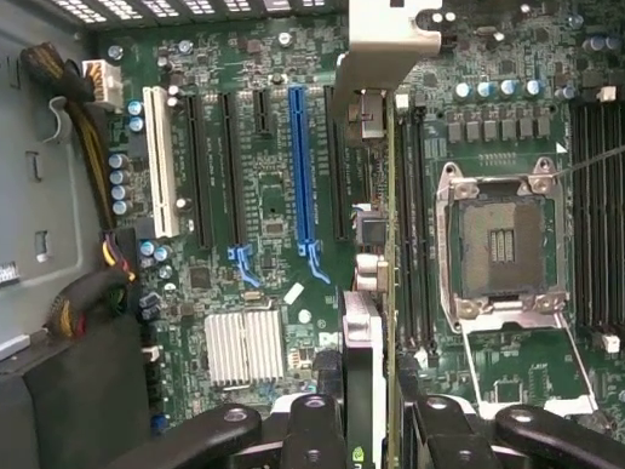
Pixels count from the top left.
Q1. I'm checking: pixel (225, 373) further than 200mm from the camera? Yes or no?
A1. Yes

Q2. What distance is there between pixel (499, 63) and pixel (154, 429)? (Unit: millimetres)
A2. 305mm

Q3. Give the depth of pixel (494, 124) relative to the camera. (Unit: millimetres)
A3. 269mm

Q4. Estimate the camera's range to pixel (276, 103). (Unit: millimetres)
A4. 280mm

